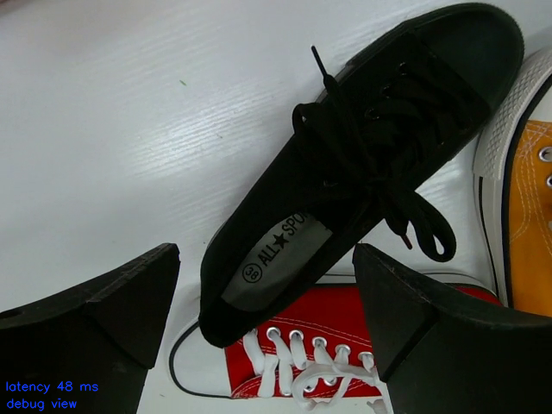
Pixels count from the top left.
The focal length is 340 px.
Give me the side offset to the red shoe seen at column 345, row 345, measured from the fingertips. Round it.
Right by 5 centimeters.

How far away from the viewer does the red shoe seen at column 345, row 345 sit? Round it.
22 centimeters.

